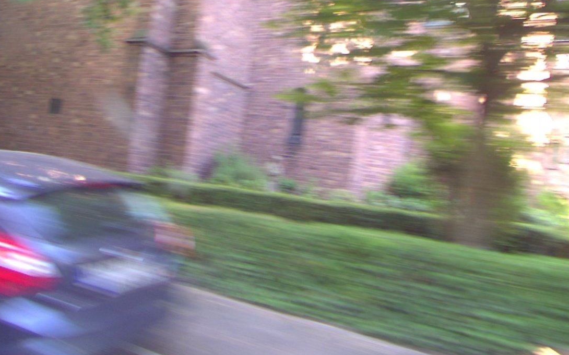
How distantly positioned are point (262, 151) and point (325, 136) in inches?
105

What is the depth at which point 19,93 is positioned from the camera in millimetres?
19618

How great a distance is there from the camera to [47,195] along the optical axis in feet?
10.1

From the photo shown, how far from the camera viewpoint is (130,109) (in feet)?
50.4

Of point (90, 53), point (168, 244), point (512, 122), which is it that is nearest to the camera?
point (168, 244)

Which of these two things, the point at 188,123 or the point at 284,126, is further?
the point at 284,126

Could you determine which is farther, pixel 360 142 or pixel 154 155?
pixel 360 142

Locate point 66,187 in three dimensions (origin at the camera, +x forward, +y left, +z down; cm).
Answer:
(317, 139, 6)

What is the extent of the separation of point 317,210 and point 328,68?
7338mm

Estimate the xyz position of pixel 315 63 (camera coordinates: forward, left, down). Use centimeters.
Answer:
(528, -30, -111)

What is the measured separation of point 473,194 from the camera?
6.82m

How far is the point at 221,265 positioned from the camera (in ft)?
19.2

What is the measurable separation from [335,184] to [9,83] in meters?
13.5

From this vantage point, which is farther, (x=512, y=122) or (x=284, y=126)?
(x=284, y=126)

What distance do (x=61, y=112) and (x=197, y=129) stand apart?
600cm

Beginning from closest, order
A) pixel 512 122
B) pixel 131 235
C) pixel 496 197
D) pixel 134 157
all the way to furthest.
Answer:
pixel 131 235 → pixel 512 122 → pixel 496 197 → pixel 134 157

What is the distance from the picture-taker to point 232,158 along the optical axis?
1890cm

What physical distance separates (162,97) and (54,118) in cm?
530

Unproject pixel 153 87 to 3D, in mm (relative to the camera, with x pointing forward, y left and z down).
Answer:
(15787, 4089, -2694)

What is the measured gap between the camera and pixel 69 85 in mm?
18411

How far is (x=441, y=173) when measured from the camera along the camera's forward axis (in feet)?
36.2

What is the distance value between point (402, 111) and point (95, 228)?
25.1 feet

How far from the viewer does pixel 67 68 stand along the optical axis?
18.5 m
